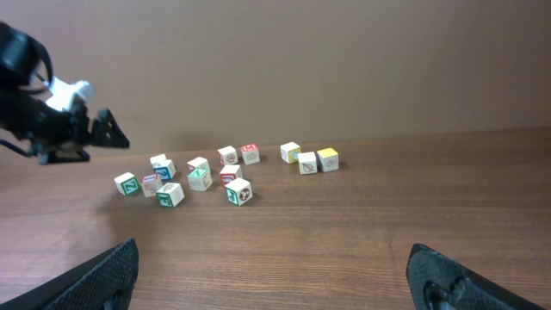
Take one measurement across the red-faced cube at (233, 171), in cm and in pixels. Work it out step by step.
Actual size ≈ 3.8 cm
Opposite edges: (221, 177), (240, 168)
Size in pixels = √((240 - 221)² + (177 - 168)²) = 21 px
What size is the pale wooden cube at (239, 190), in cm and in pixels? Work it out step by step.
Actual size ≈ 4.1 cm
Opposite edges: (227, 197), (250, 186)
Size in pixels = √((250 - 227)² + (197 - 186)²) = 25 px
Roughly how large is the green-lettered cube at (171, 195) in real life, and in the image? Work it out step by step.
Actual size ≈ 4.3 cm
Opposite edges: (157, 195), (183, 195)
Size in pixels = 183 - 157 = 26 px
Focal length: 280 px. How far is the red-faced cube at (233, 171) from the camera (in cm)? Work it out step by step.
Distance = focal length · actual size / size in pixels = 280 · 3.8 / 21 = 50.7 cm
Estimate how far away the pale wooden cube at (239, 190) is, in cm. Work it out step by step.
Distance = focal length · actual size / size in pixels = 280 · 4.1 / 25 = 45.9 cm
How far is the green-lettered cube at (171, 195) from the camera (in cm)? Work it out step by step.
Distance = focal length · actual size / size in pixels = 280 · 4.3 / 26 = 46.3 cm
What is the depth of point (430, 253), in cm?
8.3
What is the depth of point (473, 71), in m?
0.528
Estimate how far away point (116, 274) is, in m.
0.082
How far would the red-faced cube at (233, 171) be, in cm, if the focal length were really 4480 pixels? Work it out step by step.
Distance = focal length · actual size / size in pixels = 4480 · 3.8 / 21 = 810.7 cm
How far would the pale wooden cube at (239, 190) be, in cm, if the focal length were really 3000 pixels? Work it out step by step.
Distance = focal length · actual size / size in pixels = 3000 · 4.1 / 25 = 492.0 cm
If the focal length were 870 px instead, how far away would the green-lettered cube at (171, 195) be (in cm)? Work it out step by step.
Distance = focal length · actual size / size in pixels = 870 · 4.3 / 26 = 143.9 cm
